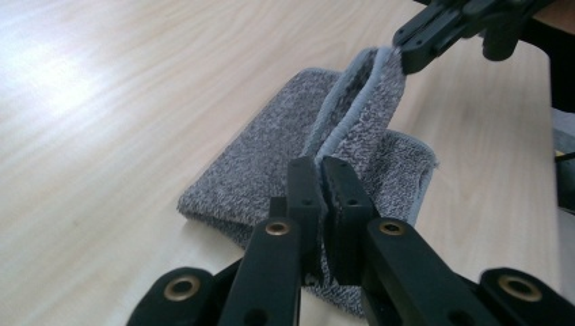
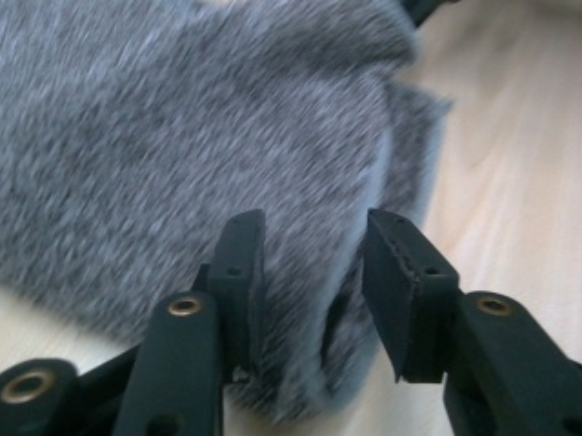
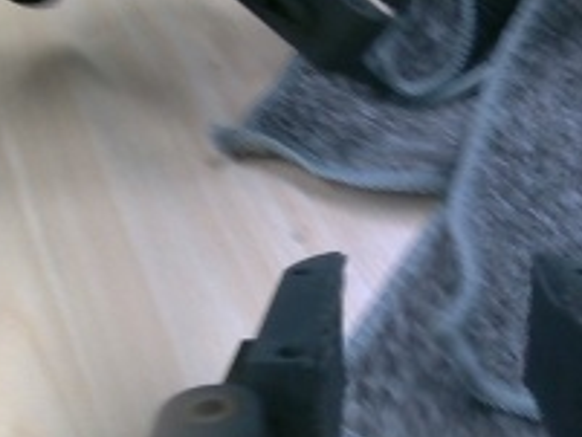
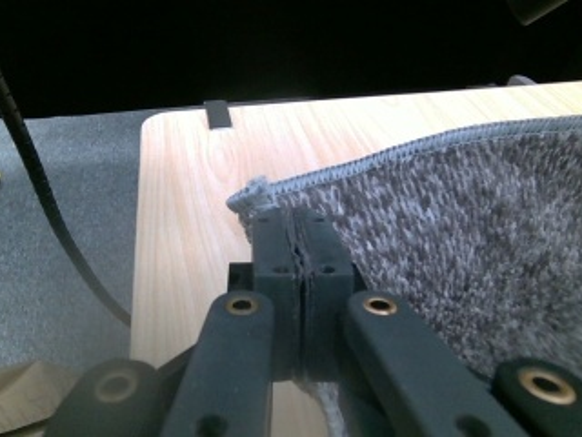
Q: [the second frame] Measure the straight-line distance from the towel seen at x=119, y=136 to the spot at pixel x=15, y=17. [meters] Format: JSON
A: {"result_m": 0.090}
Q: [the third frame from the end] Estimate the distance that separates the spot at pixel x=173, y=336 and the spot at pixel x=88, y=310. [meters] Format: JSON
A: {"result_m": 0.044}
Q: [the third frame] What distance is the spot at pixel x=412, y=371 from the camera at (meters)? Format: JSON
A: {"result_m": 0.121}
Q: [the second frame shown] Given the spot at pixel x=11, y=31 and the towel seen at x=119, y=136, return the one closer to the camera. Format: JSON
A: {"result": "towel seen at x=119, y=136"}
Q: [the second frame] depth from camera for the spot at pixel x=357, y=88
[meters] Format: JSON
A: {"result_m": 0.153}
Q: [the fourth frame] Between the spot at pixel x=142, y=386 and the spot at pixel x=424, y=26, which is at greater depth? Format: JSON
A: {"result": "spot at pixel x=424, y=26"}
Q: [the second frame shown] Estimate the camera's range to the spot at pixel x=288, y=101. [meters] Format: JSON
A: {"result_m": 0.148}
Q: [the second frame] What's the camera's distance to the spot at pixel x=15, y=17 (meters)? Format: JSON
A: {"result_m": 0.159}
